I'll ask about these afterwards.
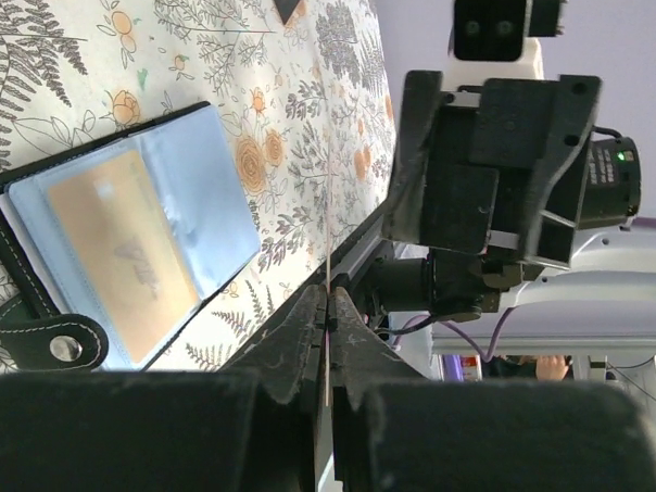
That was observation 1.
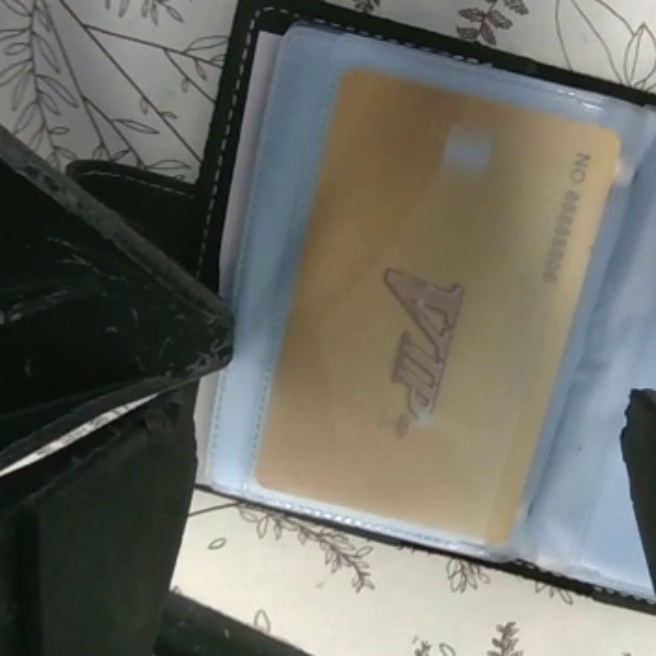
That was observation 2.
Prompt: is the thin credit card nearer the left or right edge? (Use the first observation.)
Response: Left.

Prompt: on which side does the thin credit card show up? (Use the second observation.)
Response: Right.

